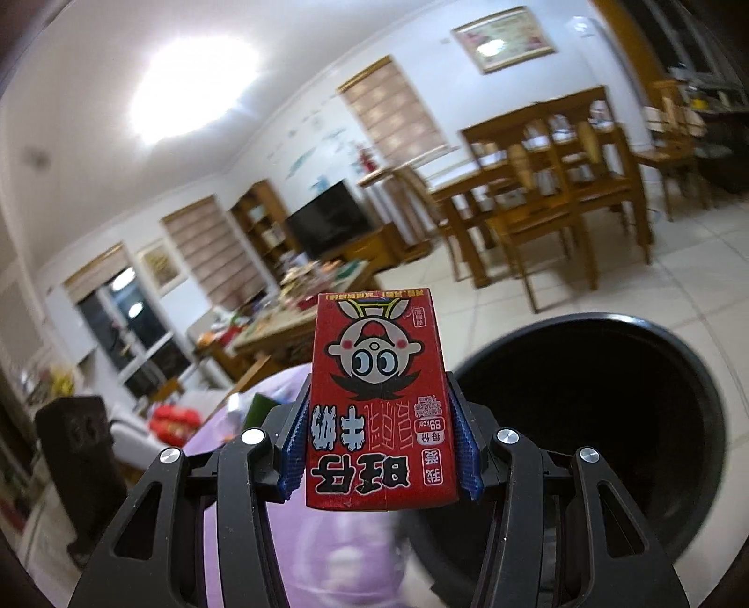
Depth comparison between the red milk carton and the black trash bin: which is farther? The black trash bin
Is the red milk carton more than 12 cm wide, edge to edge? Return a boolean. False
Using depth, how far is the red milk carton @ (380, 402) from the black trash bin @ (609, 398)? Around 32.0 cm
